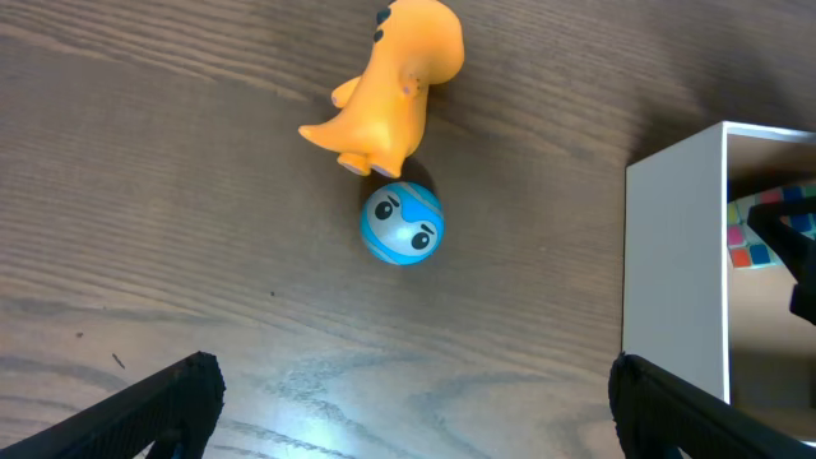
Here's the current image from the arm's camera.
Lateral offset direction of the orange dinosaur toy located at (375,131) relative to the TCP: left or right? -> I'm going with left.
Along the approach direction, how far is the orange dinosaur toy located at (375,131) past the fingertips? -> It's 20.6 cm.
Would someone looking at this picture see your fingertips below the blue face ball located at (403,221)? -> Yep.
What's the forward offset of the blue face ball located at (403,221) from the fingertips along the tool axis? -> Around 17.1 cm forward.
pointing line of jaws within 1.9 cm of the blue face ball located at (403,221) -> nope
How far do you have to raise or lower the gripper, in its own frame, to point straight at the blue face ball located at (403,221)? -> You'd move 4.0 cm down.
